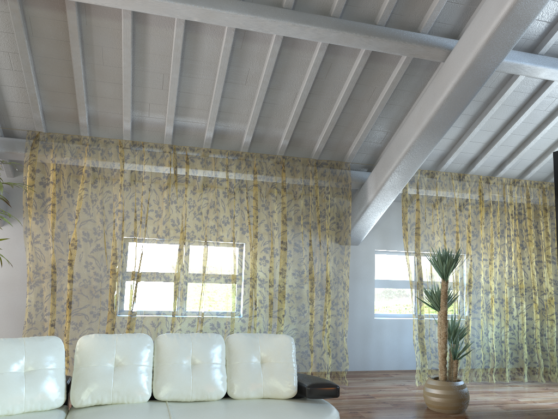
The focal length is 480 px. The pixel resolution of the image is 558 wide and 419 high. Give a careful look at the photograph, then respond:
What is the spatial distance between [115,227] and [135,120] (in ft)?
20.6

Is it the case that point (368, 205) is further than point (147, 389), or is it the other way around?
point (368, 205)

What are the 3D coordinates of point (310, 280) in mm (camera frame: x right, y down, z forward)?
(995, 2203, 15089)

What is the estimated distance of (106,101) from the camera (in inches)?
189

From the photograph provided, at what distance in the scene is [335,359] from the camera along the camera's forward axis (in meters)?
10.9

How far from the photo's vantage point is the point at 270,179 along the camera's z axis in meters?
11.1

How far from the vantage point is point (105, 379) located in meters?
2.96

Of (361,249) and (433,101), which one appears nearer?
(433,101)

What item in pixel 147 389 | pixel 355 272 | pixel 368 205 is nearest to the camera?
pixel 147 389

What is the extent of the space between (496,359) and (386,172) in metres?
8.08

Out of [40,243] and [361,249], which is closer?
[361,249]

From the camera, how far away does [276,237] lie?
1090 centimetres

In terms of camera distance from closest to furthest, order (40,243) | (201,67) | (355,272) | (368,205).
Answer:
(201,67), (368,205), (355,272), (40,243)

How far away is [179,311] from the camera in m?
10.2

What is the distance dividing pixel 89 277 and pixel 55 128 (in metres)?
6.22

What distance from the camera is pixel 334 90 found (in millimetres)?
4937

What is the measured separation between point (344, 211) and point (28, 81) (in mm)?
8039

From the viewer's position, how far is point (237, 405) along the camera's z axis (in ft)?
10.0

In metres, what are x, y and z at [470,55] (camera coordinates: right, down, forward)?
(1.59, -1.27, 4.02)

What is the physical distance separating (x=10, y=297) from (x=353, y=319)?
4155 millimetres

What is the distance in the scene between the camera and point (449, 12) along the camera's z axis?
14.0ft

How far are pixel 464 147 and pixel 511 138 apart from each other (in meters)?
0.60

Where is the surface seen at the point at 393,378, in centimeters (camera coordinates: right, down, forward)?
(142, 208, 597)
